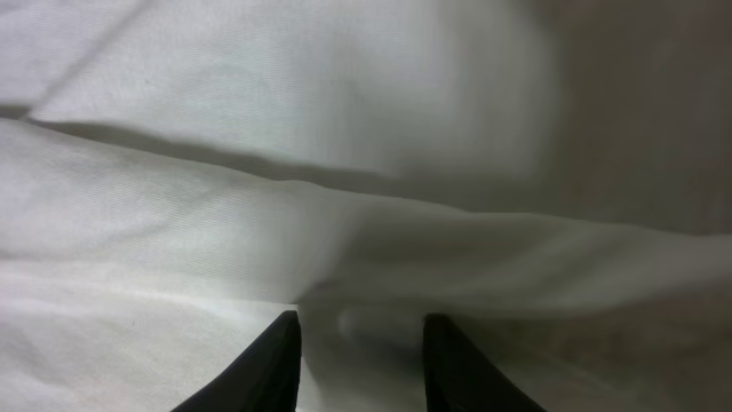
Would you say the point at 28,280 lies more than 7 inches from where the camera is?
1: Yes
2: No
2
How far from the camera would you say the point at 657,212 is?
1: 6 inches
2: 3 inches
2
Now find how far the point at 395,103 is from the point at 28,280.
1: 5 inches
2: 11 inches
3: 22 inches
1
